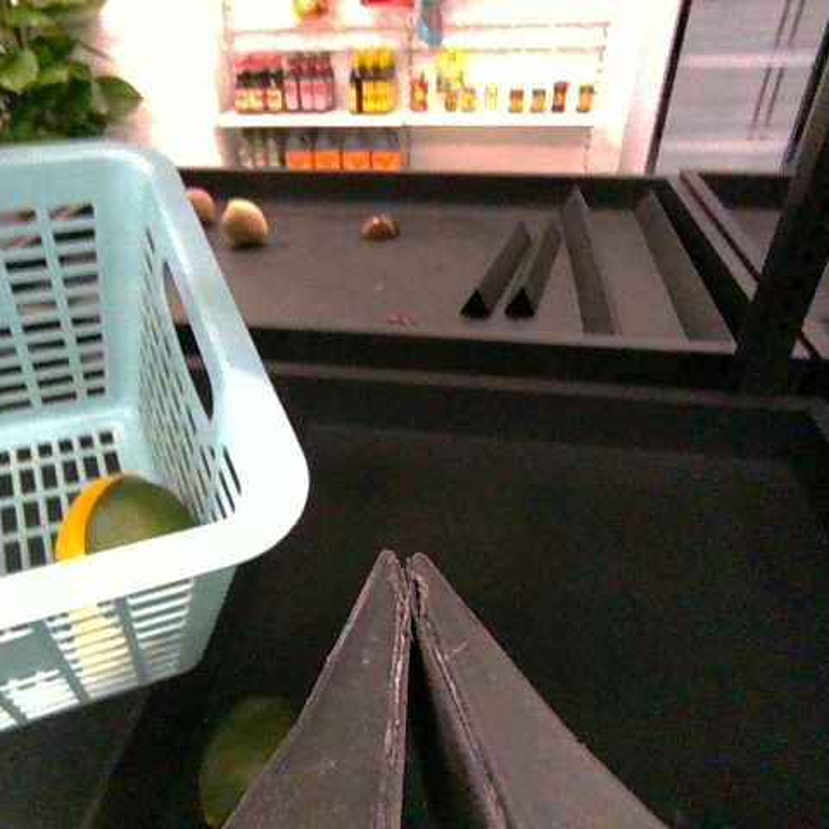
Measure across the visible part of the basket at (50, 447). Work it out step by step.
Physical span ≈ 30.7 cm
Edge pixels: (50, 145), (50, 714)
Span in pixels = 714 - 145 = 569 px
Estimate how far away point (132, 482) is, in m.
0.37
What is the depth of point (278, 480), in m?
0.25
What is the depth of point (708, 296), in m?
0.95
